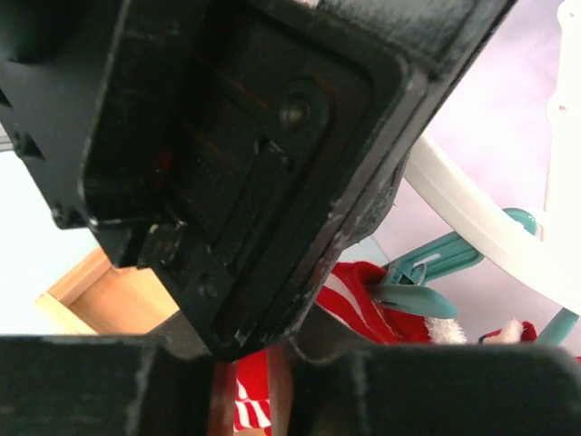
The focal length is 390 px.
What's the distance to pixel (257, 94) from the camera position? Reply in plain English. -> The camera depth at pixel (257, 94) is 5.3 centimeters.
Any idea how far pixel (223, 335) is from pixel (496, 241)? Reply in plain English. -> As the crow flies, pixel (223, 335) to pixel (496, 241) is 9.4 centimeters.
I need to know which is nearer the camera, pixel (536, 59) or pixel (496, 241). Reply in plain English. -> Weighing pixel (536, 59) against pixel (496, 241) for camera distance, the nearer is pixel (496, 241).
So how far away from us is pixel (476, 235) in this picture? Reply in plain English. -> The picture puts pixel (476, 235) at a depth of 12.6 centimeters.
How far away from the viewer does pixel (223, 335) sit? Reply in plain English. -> As far as I can tell, pixel (223, 335) is 6.7 centimeters from the camera.
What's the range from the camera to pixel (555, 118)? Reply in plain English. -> The distance between the lens and pixel (555, 118) is 15.5 centimeters.
